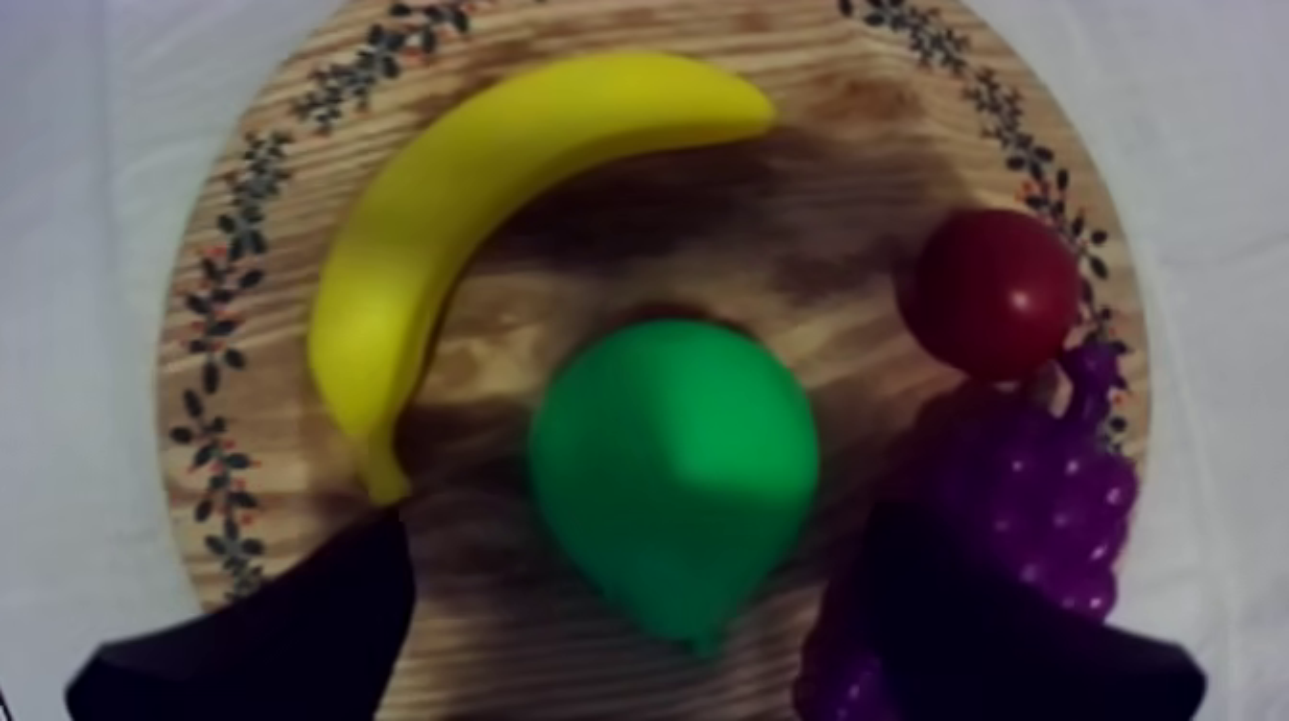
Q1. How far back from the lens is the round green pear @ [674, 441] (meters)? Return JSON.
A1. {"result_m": 0.154}

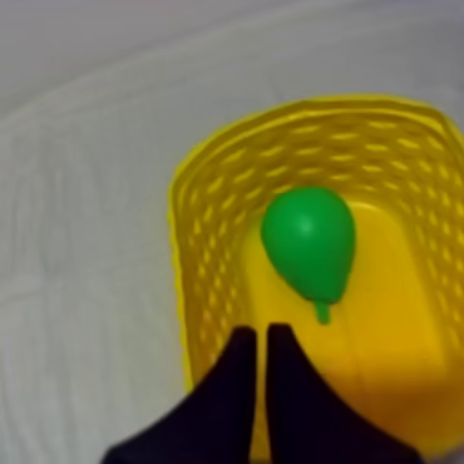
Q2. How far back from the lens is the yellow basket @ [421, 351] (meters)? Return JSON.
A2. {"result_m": 0.321}

